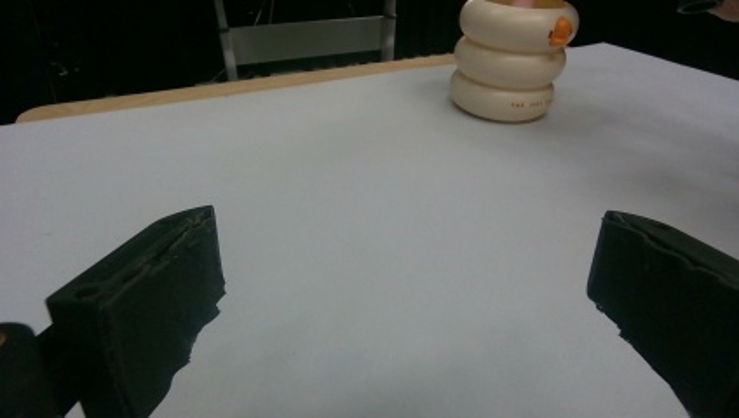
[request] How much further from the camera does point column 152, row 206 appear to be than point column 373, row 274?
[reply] 4.1 cm.
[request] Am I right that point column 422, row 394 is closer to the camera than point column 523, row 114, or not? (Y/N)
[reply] Y.
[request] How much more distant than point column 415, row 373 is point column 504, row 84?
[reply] 17.5 cm.
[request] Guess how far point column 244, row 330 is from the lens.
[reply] 17.8 cm.
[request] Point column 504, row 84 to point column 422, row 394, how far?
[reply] 28.1 cm.
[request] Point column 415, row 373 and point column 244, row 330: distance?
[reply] 8.1 cm.
